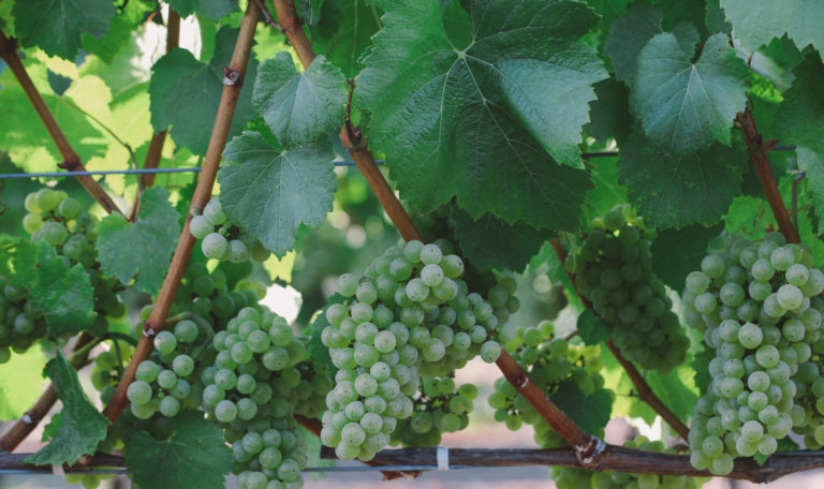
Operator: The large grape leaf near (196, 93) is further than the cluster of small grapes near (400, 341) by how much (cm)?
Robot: 16.2 cm
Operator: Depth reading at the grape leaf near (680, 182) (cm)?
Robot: 78.1 cm
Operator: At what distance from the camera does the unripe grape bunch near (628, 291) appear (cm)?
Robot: 87.2 cm
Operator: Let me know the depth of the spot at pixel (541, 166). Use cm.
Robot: 74.2 cm
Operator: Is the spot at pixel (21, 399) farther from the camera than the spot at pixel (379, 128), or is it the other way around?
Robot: The spot at pixel (21, 399)
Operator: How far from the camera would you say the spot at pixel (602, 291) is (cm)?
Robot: 86.8 cm
